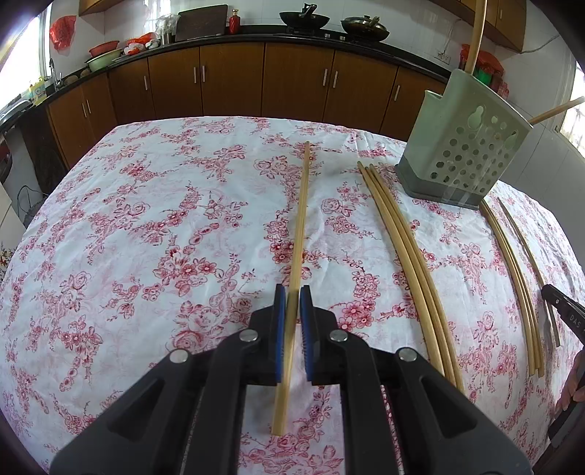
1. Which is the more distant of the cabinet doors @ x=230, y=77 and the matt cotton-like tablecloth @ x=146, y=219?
That would be the cabinet doors.
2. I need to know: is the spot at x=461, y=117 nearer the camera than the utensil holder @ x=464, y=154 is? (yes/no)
Yes.
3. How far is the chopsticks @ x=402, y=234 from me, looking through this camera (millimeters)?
161 mm.
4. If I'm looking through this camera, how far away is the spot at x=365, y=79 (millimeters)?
The camera is 963 mm from the spot at x=365, y=79.
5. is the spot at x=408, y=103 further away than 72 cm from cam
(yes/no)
Yes.
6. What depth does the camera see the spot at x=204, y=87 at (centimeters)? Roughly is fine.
102 cm, roughly.
